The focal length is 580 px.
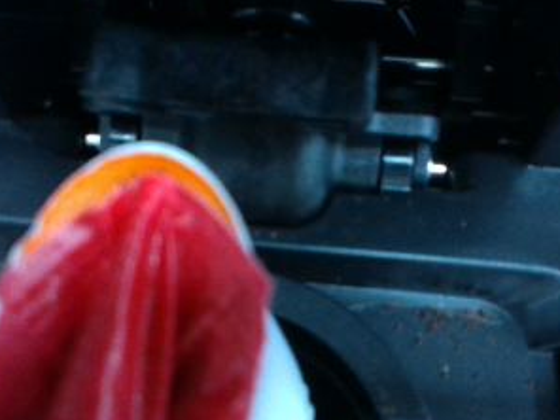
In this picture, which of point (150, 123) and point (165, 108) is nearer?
point (165, 108)

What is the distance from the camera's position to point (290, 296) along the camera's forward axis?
82 mm

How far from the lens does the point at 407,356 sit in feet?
0.28

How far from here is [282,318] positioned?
81 millimetres

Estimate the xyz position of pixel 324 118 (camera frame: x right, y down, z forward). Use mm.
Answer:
(5, -10, 61)

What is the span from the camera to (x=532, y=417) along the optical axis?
8.1 centimetres

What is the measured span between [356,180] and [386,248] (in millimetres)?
12

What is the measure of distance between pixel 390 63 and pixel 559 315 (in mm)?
50

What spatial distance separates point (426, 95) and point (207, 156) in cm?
3.8

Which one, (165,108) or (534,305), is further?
(534,305)

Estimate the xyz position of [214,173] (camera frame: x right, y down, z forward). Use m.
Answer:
(-0.010, -0.006, 0.089)

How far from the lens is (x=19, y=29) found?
9.5cm

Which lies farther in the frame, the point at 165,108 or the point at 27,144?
the point at 27,144

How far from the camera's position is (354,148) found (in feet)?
0.29

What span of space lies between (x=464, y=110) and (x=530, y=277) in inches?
1.27

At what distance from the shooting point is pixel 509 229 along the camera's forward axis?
0.280 feet

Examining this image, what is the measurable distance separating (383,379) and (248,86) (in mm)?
41

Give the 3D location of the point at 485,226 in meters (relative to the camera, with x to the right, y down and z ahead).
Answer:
(0.031, 0.002, 0.086)

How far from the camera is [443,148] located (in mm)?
97

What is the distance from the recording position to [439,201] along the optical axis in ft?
0.29
